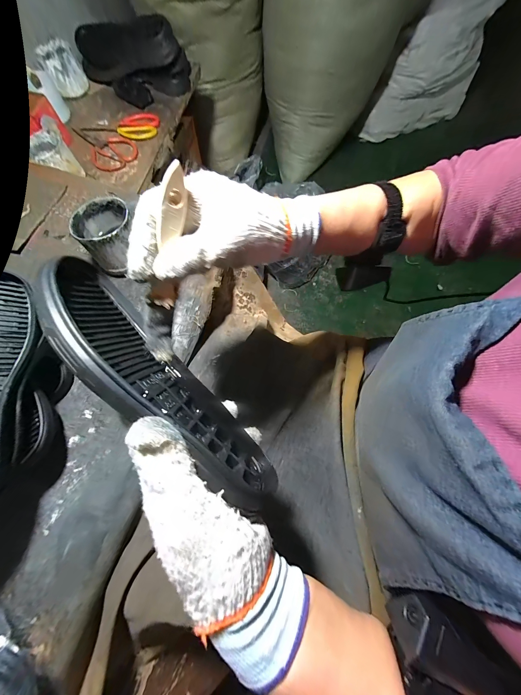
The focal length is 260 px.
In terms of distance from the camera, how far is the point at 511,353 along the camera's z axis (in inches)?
6.90

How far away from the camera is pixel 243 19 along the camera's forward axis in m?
0.98

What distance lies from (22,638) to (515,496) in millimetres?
505

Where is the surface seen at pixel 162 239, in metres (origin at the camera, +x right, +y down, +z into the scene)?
(-0.079, -0.086, 0.205)

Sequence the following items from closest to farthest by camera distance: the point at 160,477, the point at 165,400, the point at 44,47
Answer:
the point at 160,477, the point at 165,400, the point at 44,47

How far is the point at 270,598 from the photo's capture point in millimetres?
162

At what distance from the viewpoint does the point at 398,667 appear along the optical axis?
0.17 meters

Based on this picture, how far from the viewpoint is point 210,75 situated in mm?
1093

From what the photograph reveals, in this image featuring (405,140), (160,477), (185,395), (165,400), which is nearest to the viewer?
(160,477)

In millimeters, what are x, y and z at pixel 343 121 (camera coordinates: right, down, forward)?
(371, -1008, 1146)

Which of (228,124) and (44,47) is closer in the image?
(44,47)

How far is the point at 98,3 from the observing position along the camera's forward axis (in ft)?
2.74

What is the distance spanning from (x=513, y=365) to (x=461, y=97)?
202.4 cm

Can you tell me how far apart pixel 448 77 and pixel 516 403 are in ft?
5.97

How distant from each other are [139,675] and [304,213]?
67.0 cm

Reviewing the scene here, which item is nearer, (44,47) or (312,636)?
(312,636)

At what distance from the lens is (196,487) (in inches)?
6.20

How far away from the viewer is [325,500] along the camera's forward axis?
369 millimetres

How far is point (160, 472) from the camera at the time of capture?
154mm

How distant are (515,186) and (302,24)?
1.26 m

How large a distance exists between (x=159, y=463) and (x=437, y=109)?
2025mm

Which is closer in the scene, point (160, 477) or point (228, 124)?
point (160, 477)

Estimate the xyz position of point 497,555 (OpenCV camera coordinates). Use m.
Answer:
(0.139, 0.122, 0.150)
